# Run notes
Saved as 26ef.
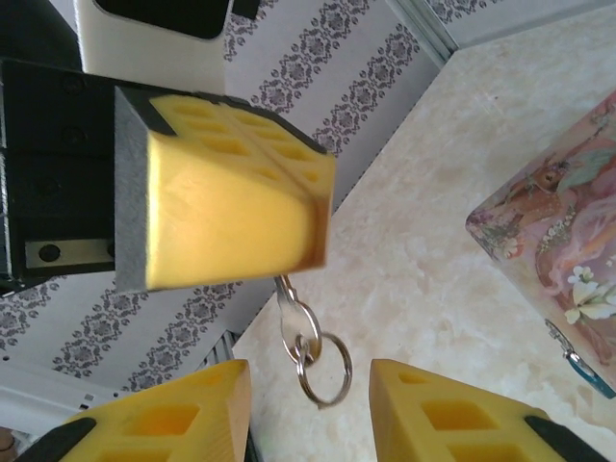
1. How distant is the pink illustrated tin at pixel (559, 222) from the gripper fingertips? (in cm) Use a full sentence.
From the fingertips, the distance to the pink illustrated tin at pixel (559, 222) comes to 23.1 centimetres.
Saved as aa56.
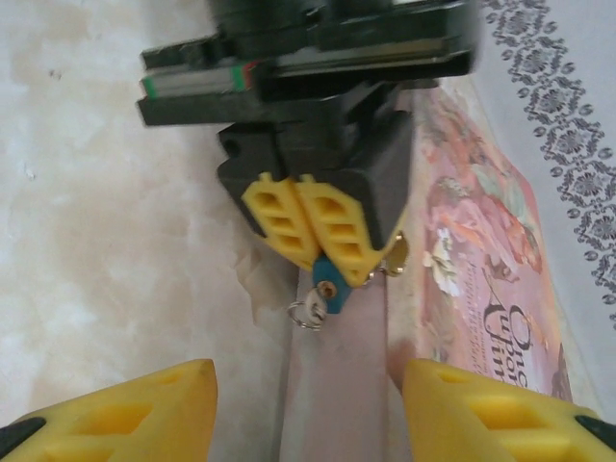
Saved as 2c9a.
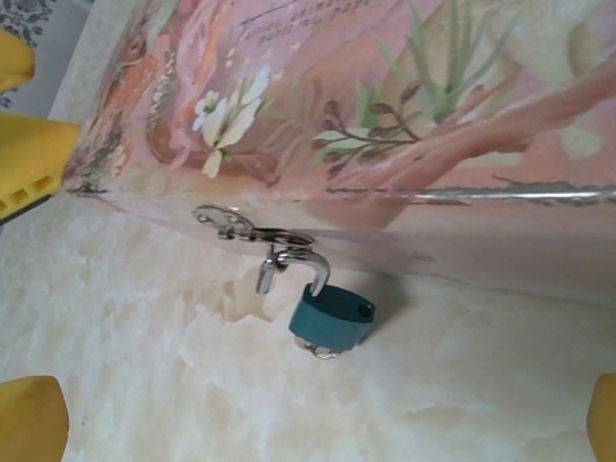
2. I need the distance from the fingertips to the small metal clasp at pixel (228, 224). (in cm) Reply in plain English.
Distance from the fingertips to the small metal clasp at pixel (228, 224): 6.9 centimetres.
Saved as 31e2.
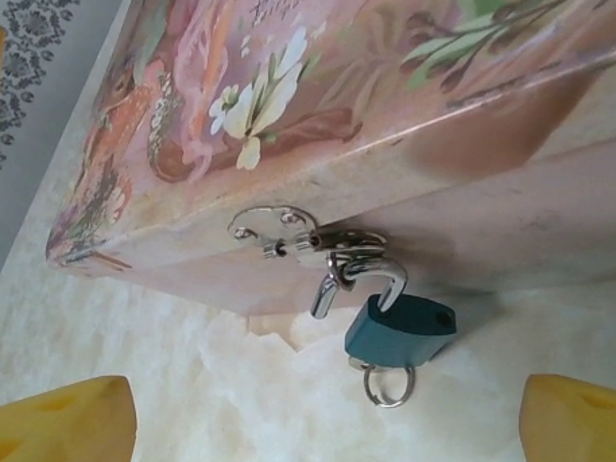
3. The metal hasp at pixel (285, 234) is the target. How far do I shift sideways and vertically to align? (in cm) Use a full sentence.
In the wrist camera view, aligning the jaws with the metal hasp at pixel (285, 234) takes a move of 0.9 centimetres left and 1.6 centimetres up.
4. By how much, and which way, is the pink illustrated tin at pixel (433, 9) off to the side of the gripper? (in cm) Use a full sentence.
The left/right displacement of the pink illustrated tin at pixel (433, 9) relative to the tool tip is 1.6 centimetres right.
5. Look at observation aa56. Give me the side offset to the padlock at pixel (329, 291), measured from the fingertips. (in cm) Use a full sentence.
The left/right gap between the gripper fingers and the padlock at pixel (329, 291) measures 0.9 centimetres right.
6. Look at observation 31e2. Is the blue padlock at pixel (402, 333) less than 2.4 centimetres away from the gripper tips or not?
No.
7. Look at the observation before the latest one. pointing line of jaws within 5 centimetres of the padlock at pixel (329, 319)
Yes.
